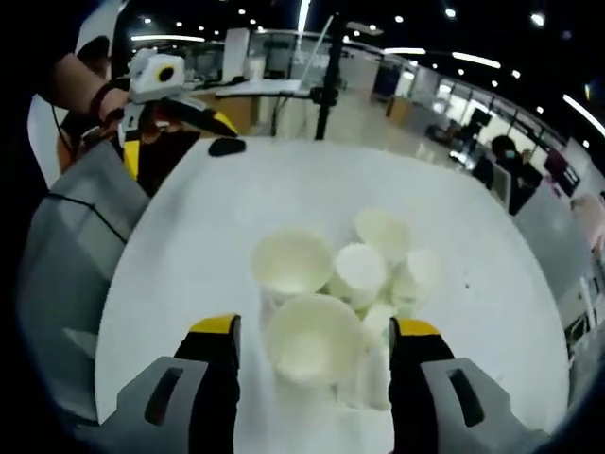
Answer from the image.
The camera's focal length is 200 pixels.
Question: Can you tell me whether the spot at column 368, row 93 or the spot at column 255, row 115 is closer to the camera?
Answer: The spot at column 255, row 115 is closer to the camera.

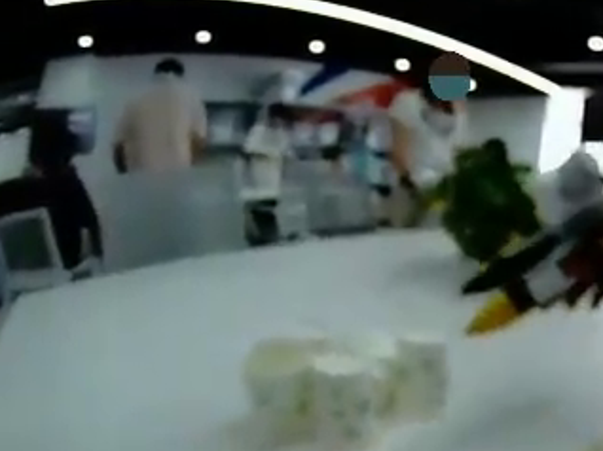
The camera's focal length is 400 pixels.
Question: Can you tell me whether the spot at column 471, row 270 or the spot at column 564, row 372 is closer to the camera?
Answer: The spot at column 564, row 372 is closer to the camera.

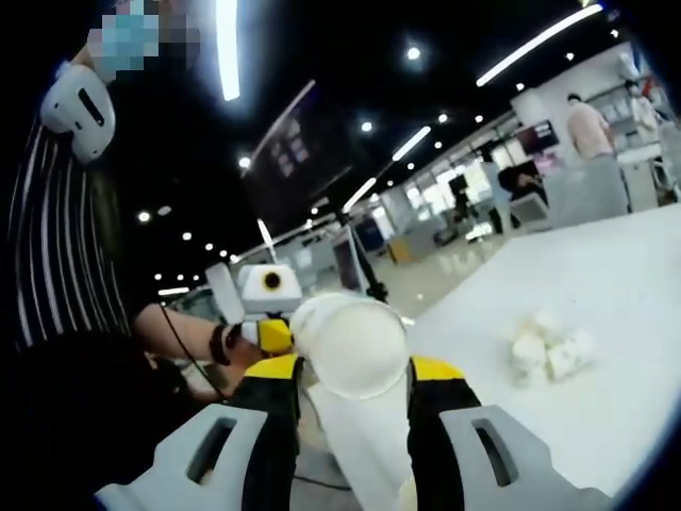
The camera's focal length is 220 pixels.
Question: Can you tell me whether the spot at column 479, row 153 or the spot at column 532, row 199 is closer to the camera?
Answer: The spot at column 532, row 199 is closer to the camera.

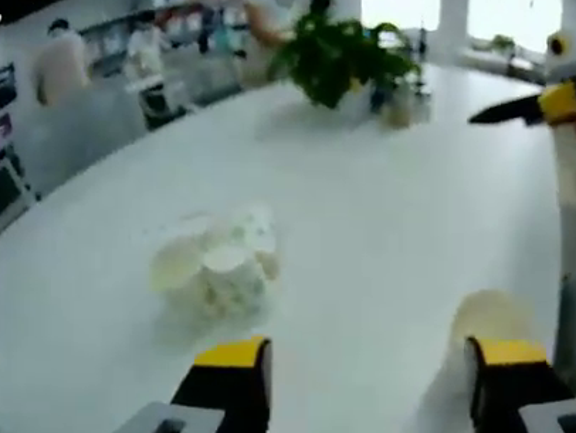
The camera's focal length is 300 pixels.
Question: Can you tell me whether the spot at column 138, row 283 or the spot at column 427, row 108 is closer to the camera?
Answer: The spot at column 138, row 283 is closer to the camera.

